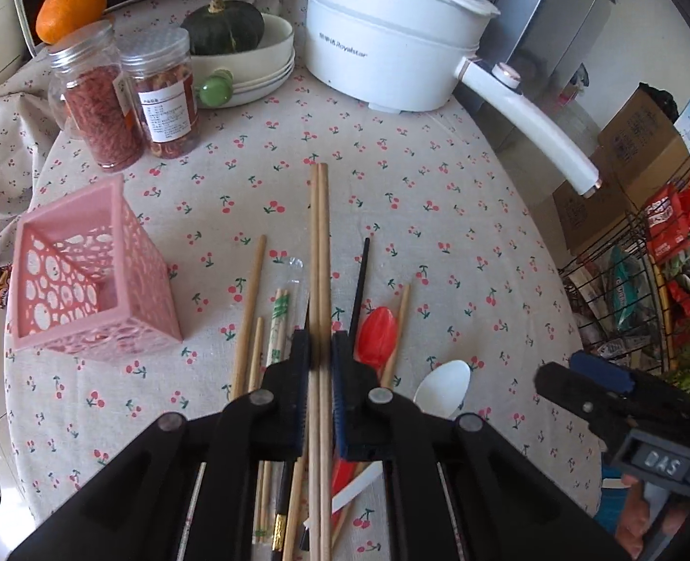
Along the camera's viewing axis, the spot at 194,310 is 190 mm out.
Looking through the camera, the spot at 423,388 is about 203 mm away.
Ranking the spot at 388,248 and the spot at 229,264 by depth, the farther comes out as the spot at 388,248.
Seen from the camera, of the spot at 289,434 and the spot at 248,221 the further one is the spot at 248,221.
